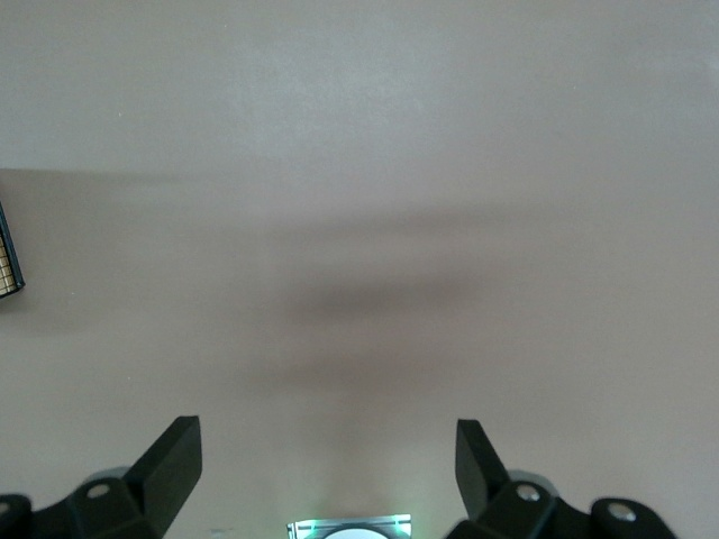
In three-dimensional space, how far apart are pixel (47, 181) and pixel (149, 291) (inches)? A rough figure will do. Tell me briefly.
Roughly 7 inches in a straight line.
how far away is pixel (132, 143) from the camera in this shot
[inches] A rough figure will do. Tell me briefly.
21 inches from the camera.
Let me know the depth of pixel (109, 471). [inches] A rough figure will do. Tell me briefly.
Estimated at 26 inches.
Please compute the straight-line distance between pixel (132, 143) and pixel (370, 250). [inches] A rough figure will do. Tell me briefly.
Just about 13 inches.
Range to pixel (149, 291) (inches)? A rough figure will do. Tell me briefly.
23 inches, roughly.
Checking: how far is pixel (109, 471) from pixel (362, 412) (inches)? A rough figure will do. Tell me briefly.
They're about 16 inches apart.
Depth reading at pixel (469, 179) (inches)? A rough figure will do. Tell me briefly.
The depth is 21 inches.
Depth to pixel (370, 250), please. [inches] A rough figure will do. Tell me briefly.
About 22 inches.
